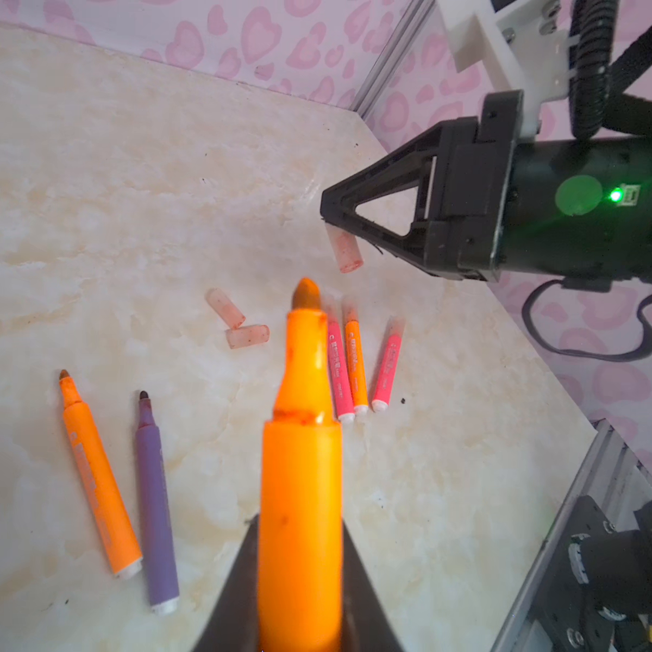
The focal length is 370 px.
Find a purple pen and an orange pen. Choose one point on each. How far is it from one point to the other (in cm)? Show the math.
Purple pen: at (157, 539), depth: about 21.3 cm
Orange pen: at (88, 451), depth: about 21.6 cm
Difference across the image: about 6.3 cm
Depth difference = 21.6 - 21.3 = 0.3 cm
Distance = sqrt(difference across the image^2 + depth difference^2) = sqrt(6.3^2 + 0.3^2) = 6.3 cm
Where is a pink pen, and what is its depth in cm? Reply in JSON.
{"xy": [396, 324], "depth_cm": 45.2}
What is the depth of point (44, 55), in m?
0.395
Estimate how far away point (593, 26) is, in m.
0.131
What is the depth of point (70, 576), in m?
0.195
